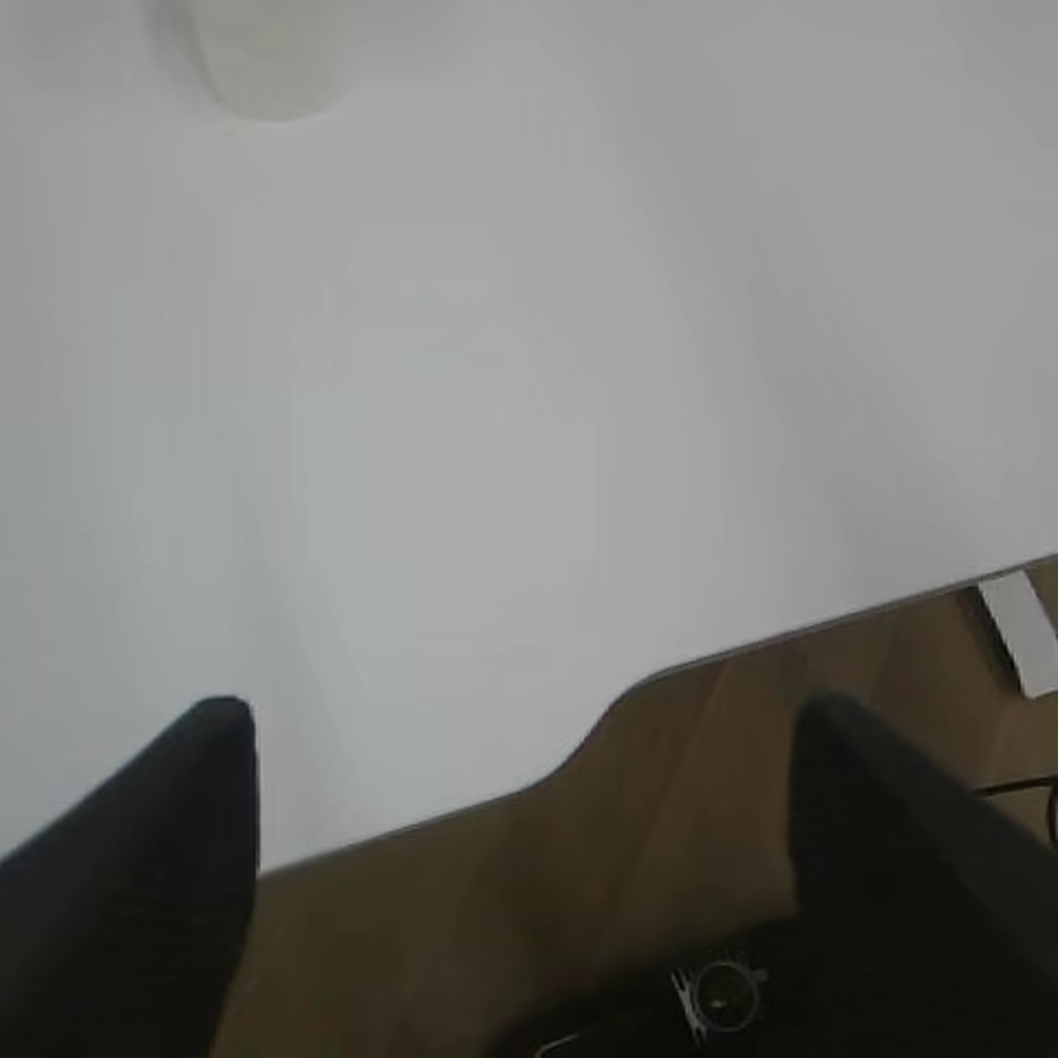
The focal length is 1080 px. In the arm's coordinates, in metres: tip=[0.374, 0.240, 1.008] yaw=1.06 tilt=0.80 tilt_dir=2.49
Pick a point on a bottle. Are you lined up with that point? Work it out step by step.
Bottle: pixel (270, 49)
Where the gripper would land if lowered straight down: (353, 953)
Error right in the image ≈ -0.068 m
Error up in the image ≈ 0.303 m
Image right, in the arm's axes = (cos(yaw), sin(yaw)) = (cos(1.06), sin(1.06)) = (0.489, 0.872)
Image up, in the arm's axes = (-sin(yaw), cos(yaw)) = (-0.872, 0.489)
Move = error right × image right + error up × image up = -0.068 × (0.489, 0.872) + 0.303 × (-0.872, 0.489) = (-0.297, 0.089) m
Goal = tip + move = (0.374, 0.240) + (-0.297, 0.089) = (0.077, 0.329) m
Distance to move = √((-0.297)² + 0.089²) = 0.310 m
Lined up (within 0.02 m)? 0.310 ≥ 0.02, so no
